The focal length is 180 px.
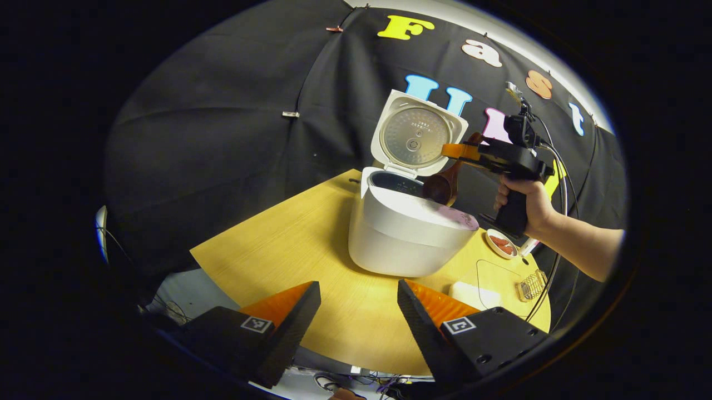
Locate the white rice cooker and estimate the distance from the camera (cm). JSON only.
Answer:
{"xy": [409, 233], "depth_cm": 26.0}

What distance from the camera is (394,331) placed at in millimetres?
216

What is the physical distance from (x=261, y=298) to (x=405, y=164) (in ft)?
1.629

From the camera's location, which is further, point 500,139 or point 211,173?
point 500,139

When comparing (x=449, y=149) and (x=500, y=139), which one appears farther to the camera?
(x=500, y=139)

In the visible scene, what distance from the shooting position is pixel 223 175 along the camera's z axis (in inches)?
24.03

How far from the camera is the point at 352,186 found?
703mm

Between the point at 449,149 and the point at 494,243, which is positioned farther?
the point at 494,243

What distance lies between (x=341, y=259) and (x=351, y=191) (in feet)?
1.173

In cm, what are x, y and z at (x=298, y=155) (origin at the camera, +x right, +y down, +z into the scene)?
(-31.7, -30.2, 90.7)

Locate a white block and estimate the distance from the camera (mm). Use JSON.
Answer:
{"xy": [473, 294], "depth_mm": 313}

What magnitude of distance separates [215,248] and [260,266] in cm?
10.7

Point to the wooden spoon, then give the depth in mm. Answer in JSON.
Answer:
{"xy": [440, 188], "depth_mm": 321}

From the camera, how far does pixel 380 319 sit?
23.7cm

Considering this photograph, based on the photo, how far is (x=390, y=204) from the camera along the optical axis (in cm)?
25.0

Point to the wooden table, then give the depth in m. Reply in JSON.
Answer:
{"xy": [289, 244], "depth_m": 0.338}

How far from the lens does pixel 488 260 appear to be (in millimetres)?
487

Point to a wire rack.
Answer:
[531, 286]

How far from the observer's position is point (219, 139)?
507mm

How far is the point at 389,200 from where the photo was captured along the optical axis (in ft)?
0.837

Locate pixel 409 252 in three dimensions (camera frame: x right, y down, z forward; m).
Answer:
(0.090, 0.094, 0.282)

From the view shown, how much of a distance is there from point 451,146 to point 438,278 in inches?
13.07
